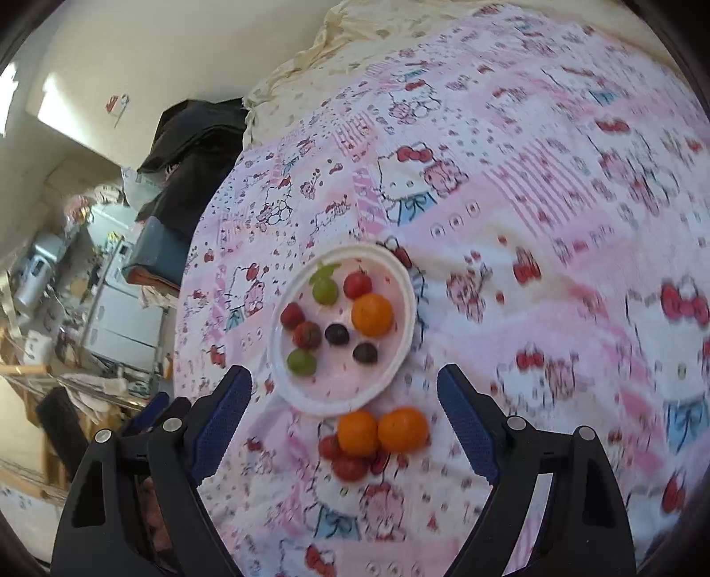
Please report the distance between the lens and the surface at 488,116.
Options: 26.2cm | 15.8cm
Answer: 26.2cm
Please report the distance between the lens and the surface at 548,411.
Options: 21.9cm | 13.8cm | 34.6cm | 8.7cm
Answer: 13.8cm
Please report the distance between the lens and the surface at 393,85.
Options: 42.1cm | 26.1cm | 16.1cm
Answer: 42.1cm
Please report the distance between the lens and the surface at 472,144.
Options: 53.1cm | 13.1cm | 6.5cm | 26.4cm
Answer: 26.4cm
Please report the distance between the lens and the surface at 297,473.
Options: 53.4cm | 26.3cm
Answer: 26.3cm
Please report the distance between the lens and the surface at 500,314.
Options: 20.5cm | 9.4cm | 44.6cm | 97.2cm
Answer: 20.5cm
